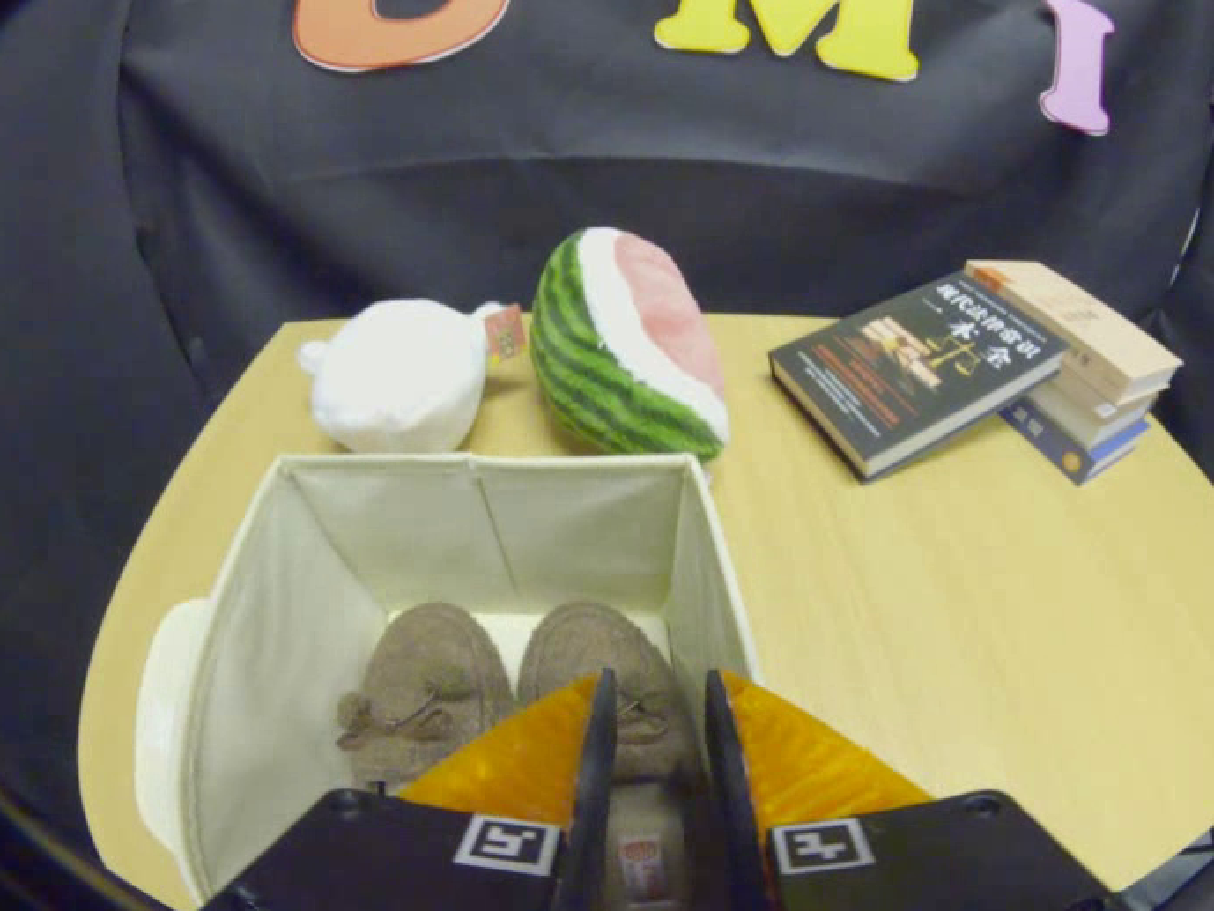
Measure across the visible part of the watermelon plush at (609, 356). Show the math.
True span ~ 13.7 cm
Opposite edges: (537, 378), (705, 327)
Span in pixels = sqrt((705 - 537)**2 + (378 - 327)**2) = 176 px
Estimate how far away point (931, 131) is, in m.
0.621
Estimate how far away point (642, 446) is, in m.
0.398
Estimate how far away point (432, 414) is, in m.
0.378
